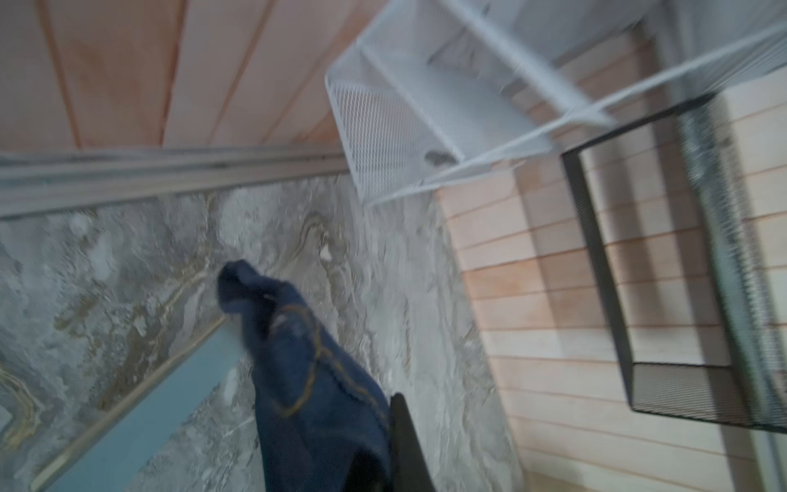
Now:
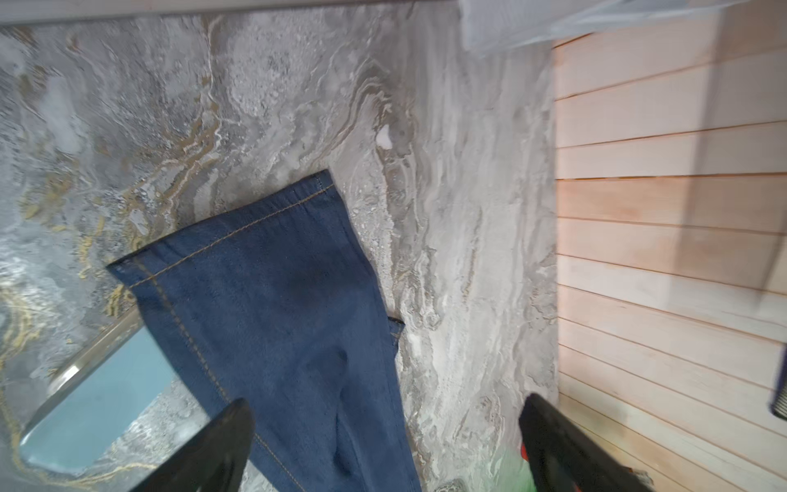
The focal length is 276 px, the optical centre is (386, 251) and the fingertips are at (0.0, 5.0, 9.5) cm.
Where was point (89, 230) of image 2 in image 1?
[101, 335]
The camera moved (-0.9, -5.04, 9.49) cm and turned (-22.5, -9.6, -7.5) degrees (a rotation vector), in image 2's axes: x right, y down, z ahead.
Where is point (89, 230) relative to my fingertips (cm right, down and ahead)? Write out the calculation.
Same point in image 1: (101, 335)
Lens distortion: small
Without the rotation = (101, 335) rotated by (22.5, 9.6, 7.5) degrees = (185, 191)
Parallax in x = 185 - 89 = 96 px
Pixels from centre = 185 - 386 = -201 px
Depth = (focal length * move right - pixels from centre * move ahead) / parallax = (276 * (-0.9) - (-201) * 9.49) / 96 = (-248.4 - (-1907.49)) / 96 = 1659.09 / 96 = 17.3 cm
Right of the camera = (x - centre x) * depth / focal length = (89 - 386) * 17.3 / 276 = -18.6 cm
Down from the camera = (y - centre y) * depth / focal length = (230 - 251) * 17.3 / 276 = -1.3 cm
From the fingertips = (right, down, depth) - fingertips = (-18.6, -1.3, 17.3) - (0.0, 5.0, 9.5) = (-18.6, -6.3, 7.8) cm
Would the fingertips close on that exact spot? no
